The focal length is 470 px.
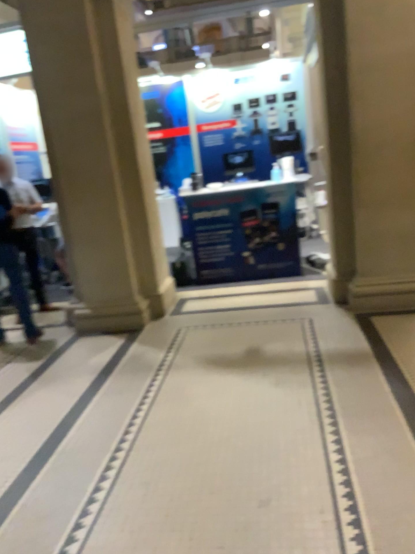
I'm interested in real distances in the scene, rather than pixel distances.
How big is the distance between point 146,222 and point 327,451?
291 centimetres

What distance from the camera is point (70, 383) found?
3.43 m

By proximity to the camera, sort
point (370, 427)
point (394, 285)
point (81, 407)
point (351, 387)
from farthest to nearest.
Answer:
point (394, 285) > point (81, 407) > point (351, 387) > point (370, 427)

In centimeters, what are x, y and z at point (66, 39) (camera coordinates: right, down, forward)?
(-122, -205, 405)

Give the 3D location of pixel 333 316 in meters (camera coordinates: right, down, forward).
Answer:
(1.10, 0.34, 4.11)

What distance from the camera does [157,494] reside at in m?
2.18

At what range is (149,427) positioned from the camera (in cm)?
274

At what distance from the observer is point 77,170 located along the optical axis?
4.26 metres

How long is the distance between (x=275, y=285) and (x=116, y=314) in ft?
5.26

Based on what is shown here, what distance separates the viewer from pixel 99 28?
159 inches

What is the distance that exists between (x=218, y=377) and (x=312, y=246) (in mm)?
1893

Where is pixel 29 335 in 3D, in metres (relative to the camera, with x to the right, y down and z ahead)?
(-1.65, 0.54, 4.36)

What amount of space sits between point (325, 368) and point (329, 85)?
2.34 m

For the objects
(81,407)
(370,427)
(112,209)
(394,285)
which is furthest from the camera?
(112,209)

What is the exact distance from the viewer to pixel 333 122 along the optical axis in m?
4.04

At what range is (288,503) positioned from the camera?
6.59ft

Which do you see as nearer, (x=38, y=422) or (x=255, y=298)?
(x=38, y=422)

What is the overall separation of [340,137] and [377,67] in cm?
60

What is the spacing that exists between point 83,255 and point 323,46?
8.98 feet

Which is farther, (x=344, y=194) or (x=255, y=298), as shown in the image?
(x=255, y=298)

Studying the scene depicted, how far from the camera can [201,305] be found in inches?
186

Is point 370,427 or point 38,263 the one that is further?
point 38,263

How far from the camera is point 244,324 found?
4171mm
